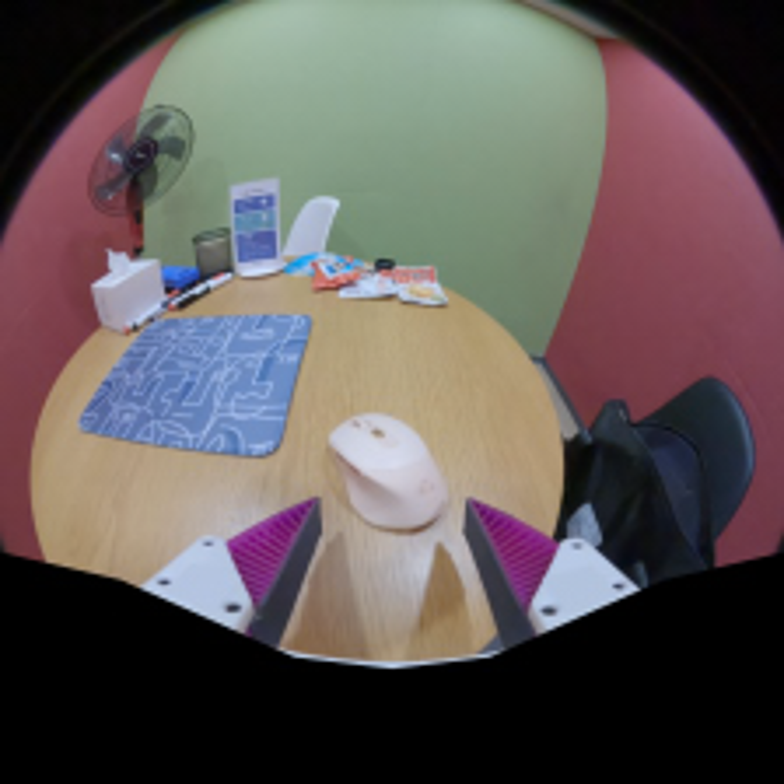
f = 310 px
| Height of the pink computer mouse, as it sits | 4.1 centimetres. |
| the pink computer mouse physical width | 6.9 centimetres. |
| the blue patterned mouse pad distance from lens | 30.0 centimetres. |
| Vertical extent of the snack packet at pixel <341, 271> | 3.5 centimetres. |
